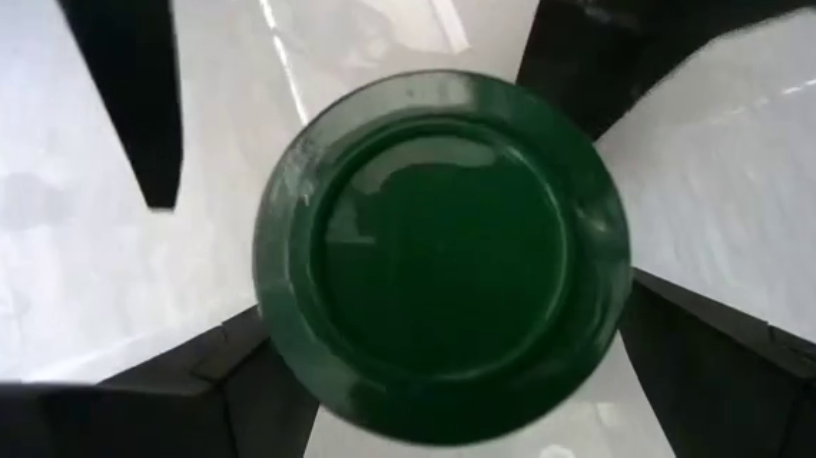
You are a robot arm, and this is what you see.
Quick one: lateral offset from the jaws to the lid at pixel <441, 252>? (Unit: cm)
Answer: Left: 0.9 cm
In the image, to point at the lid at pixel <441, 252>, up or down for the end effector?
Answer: Up
